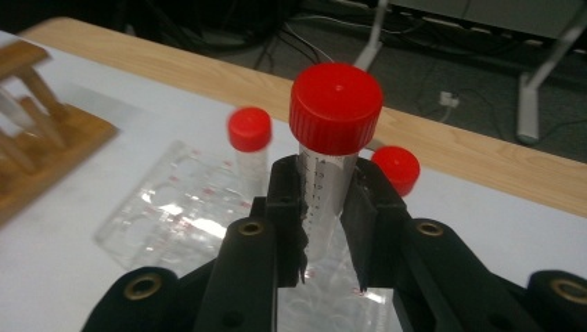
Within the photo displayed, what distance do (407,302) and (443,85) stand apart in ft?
5.126

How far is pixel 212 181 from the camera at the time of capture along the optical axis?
18.7cm

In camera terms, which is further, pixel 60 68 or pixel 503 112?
pixel 503 112

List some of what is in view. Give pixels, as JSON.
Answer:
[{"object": "red-capped tube", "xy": [331, 159]}]

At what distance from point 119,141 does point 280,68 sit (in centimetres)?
127.1

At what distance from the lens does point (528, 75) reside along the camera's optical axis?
1438 millimetres

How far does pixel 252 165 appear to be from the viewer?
0.151 m

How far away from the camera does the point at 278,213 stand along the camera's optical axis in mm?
75

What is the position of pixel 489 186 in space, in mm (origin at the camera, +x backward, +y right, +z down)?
(-301, 198, 21)

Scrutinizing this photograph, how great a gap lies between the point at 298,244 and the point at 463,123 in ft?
4.508

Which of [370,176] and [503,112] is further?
[503,112]

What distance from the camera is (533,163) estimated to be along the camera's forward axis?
0.321m

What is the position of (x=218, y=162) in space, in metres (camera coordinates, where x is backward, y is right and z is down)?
(-0.196, -0.049, -0.002)

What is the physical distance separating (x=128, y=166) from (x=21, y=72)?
106 millimetres

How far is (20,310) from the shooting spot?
0.658 feet

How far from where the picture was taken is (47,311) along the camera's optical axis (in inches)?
7.89

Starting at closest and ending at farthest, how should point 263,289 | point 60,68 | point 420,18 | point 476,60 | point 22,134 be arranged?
point 263,289 → point 22,134 → point 60,68 → point 476,60 → point 420,18

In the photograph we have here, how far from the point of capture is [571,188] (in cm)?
30.1
